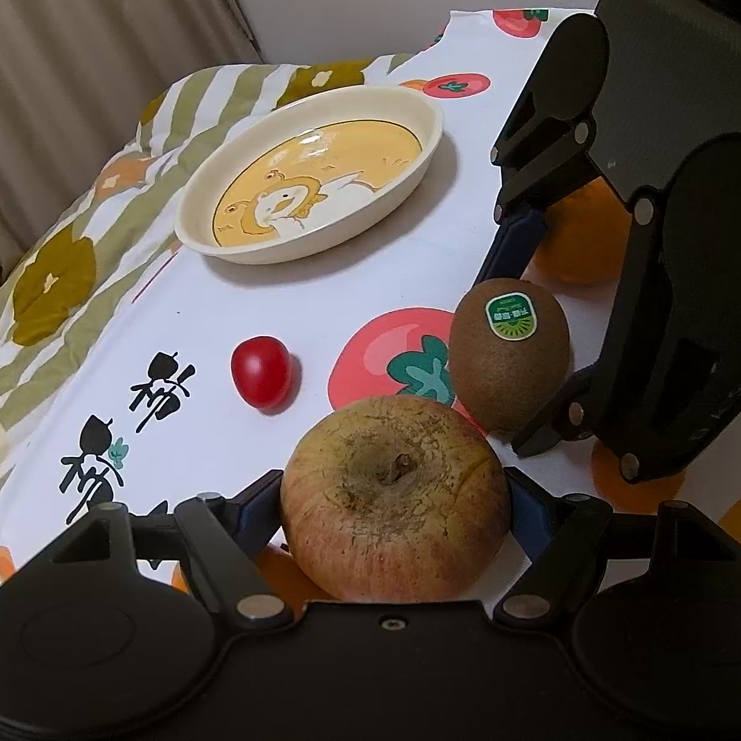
Q: In the camera's image, would moving the little tomato seen at (262, 371) straight to the left head it toward the apple?
A: No
Q: If the little tomato seen at (262, 371) rolls and bumps the apple, does the apple get pushed right or left as the camera sees it?
A: Right
Q: Suppose you list the objects from nearest to farthest relative to the camera. Is the apple listed later than the little tomato seen at (262, 371)?
A: No
